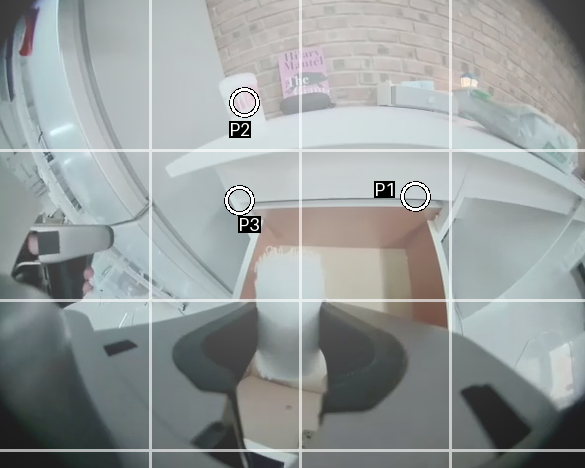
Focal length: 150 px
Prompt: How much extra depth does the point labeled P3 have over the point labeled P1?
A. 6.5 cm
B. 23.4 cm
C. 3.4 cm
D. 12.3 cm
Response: A

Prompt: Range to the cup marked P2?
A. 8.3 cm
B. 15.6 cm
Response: B

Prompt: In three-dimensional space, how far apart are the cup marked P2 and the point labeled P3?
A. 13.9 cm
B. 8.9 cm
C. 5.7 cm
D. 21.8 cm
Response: A

